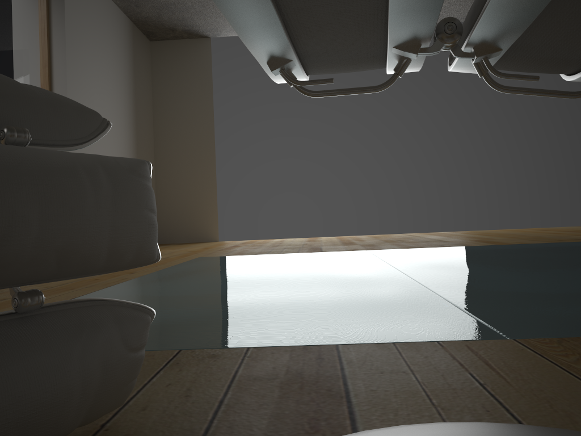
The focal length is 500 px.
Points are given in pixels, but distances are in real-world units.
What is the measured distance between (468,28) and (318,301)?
1041 millimetres

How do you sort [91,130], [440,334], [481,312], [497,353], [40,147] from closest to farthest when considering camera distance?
[40,147], [91,130], [497,353], [440,334], [481,312]

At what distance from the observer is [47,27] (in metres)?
3.94

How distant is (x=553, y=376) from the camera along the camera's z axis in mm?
663

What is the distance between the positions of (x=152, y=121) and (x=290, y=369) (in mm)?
5682

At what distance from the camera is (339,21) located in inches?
13.3

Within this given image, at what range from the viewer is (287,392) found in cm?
65

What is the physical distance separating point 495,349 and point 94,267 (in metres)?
0.63

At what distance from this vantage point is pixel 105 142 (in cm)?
462

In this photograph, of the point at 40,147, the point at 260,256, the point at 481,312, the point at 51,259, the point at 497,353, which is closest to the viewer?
the point at 51,259

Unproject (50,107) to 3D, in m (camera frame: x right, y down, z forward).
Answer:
(-0.26, -0.11, 0.55)

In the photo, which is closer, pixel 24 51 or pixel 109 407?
pixel 109 407

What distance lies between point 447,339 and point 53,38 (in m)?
4.05

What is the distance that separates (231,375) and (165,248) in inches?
163

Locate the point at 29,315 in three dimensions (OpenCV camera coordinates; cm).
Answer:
(-25, 11, 48)

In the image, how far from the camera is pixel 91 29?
4429 millimetres

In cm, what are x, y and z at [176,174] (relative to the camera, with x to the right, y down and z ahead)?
(-136, -34, 601)

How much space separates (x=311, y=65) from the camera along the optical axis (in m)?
0.44

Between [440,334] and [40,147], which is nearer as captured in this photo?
[40,147]

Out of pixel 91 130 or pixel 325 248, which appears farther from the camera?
pixel 325 248

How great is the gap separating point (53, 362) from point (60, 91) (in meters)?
3.97

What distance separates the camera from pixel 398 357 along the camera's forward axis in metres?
0.78

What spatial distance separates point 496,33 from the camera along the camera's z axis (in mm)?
341
